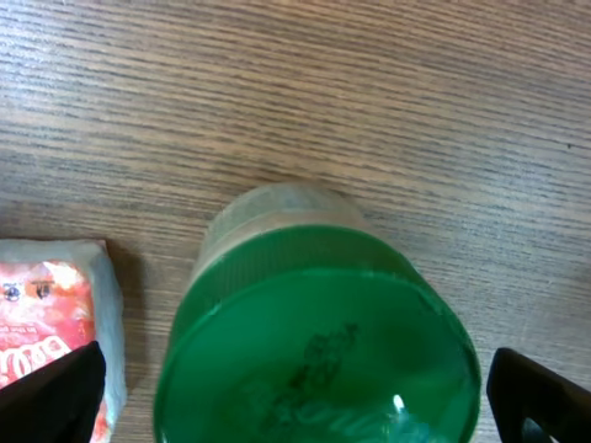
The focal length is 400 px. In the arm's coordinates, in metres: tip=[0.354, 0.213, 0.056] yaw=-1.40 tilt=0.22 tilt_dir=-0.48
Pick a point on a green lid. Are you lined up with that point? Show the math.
Green lid: pixel (319, 332)
Where the gripper would land: (295, 367)
Gap right in the picture ≈ 0.001 m
Gap up in the picture ≈ 0.019 m
Picture right, in the arm's axes = (cos(yaw), sin(yaw)) = (cos(-1.40), sin(-1.40)) = (0.170, -0.985)
Picture up, in the arm's axes = (-sin(yaw), cos(yaw)) = (0.985, 0.170)
Move = gap right × picture right + gap up × picture up = 0.001 × (0.170, -0.985) + 0.019 × (0.985, 0.170) = (0.019, 0.002) m
New position = tip + move = (0.354, 0.213) + (0.019, 0.002) = (0.373, 0.215) m
Distance to move = √(0.019² + 0.002²) = 0.019 m
Lined up (within 0.02 m)? 0.019 < 0.02, so yes
